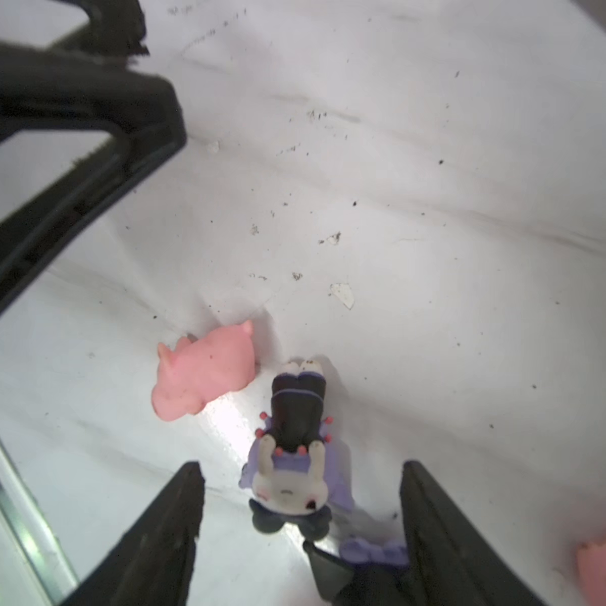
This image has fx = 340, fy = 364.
Prompt: Suppose the pig at pixel <201, 372> leans over sideways onto the purple-and-white figurine at pixel <296, 467>. Which side of the pig at pixel <201, 372> should be propped, left or right, camera's view?
Response: right

Prompt: If the pig at pixel <201, 372> stays put and the purple-and-white figurine at pixel <296, 467> is nudged so they separate, which way is the purple-and-white figurine at pixel <296, 467> nudged, right or left, as the camera sees it?
Response: right

Prompt: Taking the top-left corner as the origin, which would have the minimum y pixel coordinate, the pig at pixel <201, 372> or the purple-and-white figurine at pixel <296, 467>?
Response: the pig

Prompt: If this photo were turned upside down, which would then appear higher in it: the purple-and-white figurine at pixel <296, 467> or the pig at pixel <201, 372>?
Response: the purple-and-white figurine

